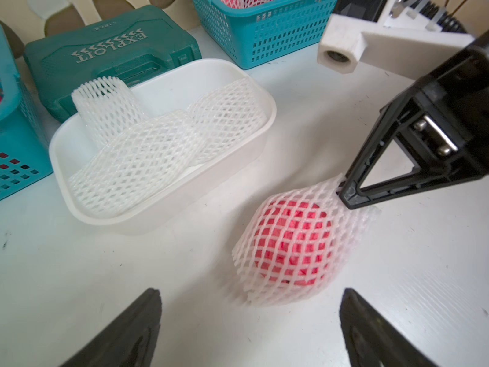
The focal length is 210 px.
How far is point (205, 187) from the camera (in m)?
0.243
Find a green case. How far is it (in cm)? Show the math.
Location: (132, 46)
Edge pixels: (36, 86), (175, 22)
Span in the image = sqrt((175 - 36)**2 + (86 - 22)**2) = 153 px
Physical span ~ 23.5 cm
Distance = focal length * physical span / span in the image = 210 * 23.5 / 153 = 32.3 cm
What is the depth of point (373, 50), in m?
0.157
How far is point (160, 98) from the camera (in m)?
0.291
